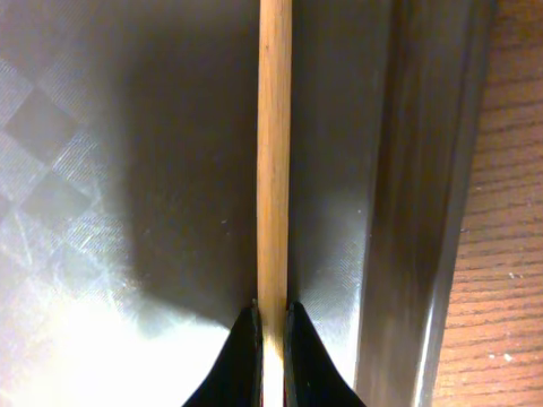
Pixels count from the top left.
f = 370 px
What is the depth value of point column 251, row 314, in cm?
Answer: 8.6
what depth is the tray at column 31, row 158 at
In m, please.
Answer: 0.082
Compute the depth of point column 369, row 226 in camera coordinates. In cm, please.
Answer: 9.2
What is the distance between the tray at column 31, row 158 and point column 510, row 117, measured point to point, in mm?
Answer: 114
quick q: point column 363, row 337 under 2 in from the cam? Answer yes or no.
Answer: no
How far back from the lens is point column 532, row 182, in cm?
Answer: 9.5
